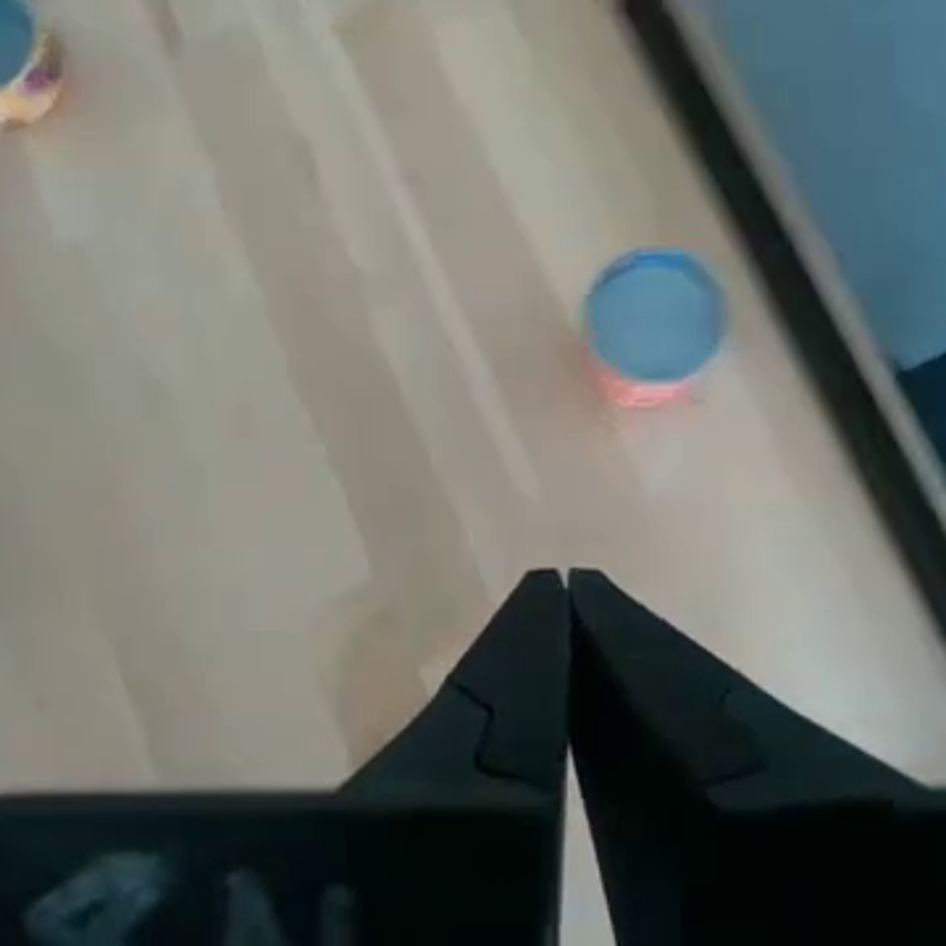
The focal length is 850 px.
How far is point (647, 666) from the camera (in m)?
0.07
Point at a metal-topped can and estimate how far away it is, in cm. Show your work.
Position in the image: (658, 298)
Endpoints: (587, 328), (723, 328)
Apparent span = 723 − 587 = 136 px
Physical span ≈ 6.1 cm
Depth = focal length × physical span ÷ apparent span = 850 × 6.1 ÷ 136 = 38.1 cm
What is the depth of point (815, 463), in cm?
42.2
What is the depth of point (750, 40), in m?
1.37
